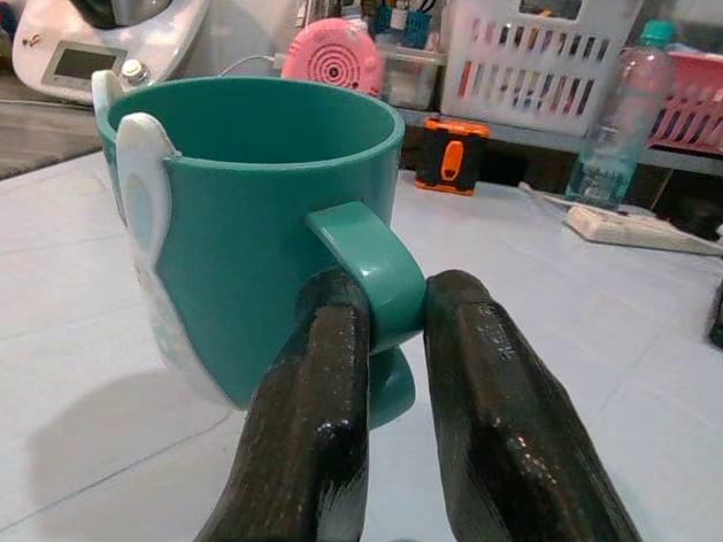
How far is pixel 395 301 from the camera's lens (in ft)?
0.30

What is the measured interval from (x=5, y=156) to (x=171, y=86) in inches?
18.30

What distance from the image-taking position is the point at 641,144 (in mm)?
569

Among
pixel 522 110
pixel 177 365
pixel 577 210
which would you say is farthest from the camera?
pixel 522 110

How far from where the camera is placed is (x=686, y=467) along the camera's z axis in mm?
226

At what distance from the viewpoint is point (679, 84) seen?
60.1 centimetres

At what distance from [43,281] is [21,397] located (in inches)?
4.15

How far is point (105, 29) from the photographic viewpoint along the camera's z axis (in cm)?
78.6

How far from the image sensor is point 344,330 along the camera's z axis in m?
0.07

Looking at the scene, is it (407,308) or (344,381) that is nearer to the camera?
(344,381)

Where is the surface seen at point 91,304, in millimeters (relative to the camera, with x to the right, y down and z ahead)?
(-158, 20, 270)

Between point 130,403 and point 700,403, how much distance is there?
31.0 centimetres

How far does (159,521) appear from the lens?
0.16m

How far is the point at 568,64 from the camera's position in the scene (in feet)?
2.03

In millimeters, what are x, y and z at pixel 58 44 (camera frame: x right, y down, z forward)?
(-515, -385, 780)

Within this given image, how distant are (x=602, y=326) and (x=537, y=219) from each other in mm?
231

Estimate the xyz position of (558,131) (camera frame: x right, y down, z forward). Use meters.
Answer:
(0.279, -0.198, 0.655)

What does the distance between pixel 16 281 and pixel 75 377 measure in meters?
0.11

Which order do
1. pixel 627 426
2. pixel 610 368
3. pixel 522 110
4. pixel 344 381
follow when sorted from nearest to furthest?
pixel 344 381
pixel 627 426
pixel 610 368
pixel 522 110

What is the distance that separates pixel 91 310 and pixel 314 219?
0.22 m

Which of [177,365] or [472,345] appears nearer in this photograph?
[472,345]

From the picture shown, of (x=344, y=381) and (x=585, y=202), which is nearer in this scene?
(x=344, y=381)

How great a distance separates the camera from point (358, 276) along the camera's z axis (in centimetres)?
9.2
